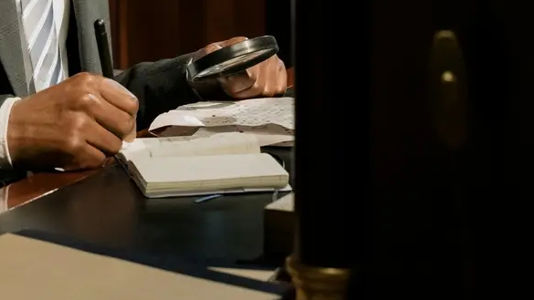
Query: how far away is the white shirt cuff from the camera in this shot
Options: 1.3 m | 0.7 m
Result: 1.3 m
